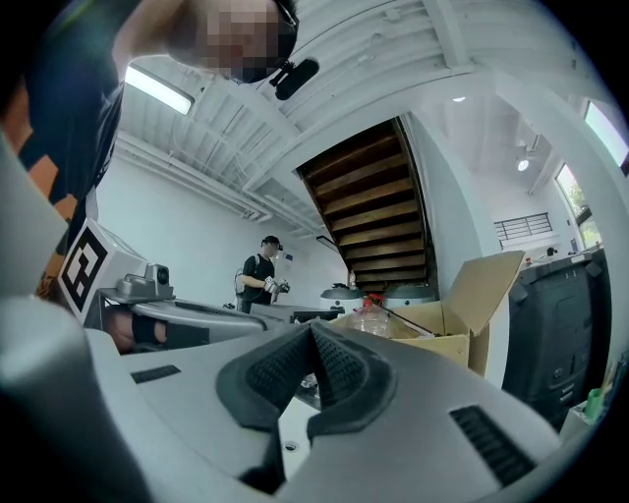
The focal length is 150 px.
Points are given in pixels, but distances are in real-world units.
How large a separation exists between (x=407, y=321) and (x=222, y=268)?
252.0 centimetres

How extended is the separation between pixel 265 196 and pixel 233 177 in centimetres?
65.3

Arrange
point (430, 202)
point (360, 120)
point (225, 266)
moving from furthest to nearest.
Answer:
point (225, 266) > point (430, 202) > point (360, 120)

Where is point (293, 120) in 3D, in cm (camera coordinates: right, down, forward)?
(-22.3, -138.1, 129.0)

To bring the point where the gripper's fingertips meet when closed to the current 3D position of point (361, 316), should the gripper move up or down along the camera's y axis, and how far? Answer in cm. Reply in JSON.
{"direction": "down", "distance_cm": 34.3}

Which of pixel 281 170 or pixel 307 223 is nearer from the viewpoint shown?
pixel 281 170

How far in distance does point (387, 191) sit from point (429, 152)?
69.4 centimetres

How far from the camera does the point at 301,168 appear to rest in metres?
1.83

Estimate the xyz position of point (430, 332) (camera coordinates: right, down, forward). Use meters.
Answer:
(0.474, 0.341, 0.462)

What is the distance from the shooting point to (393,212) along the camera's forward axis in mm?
1668

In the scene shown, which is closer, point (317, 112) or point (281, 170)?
point (317, 112)

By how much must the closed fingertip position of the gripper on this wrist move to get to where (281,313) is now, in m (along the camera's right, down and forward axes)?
(-0.210, 0.381, 0.821)

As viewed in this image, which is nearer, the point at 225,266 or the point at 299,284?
the point at 225,266

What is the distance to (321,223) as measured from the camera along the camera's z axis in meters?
3.08

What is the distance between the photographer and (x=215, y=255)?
213.3 cm

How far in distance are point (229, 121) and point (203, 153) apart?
0.71 m

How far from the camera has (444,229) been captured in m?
1.08

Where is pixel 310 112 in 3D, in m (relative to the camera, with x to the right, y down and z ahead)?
(-0.042, -1.403, 1.205)

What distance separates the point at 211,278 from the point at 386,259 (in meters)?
2.79

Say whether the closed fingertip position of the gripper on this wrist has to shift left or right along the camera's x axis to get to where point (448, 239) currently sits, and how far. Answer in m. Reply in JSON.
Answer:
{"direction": "right", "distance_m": 1.133}

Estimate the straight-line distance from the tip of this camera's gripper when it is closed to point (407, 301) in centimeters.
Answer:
143.7

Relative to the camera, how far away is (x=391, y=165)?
1357 millimetres

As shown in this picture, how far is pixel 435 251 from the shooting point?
1.83 m

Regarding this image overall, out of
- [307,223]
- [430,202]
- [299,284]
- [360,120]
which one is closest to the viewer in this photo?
[360,120]

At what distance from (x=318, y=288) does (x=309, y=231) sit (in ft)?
5.20

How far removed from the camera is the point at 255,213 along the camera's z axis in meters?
2.49

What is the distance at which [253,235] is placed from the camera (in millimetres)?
2690
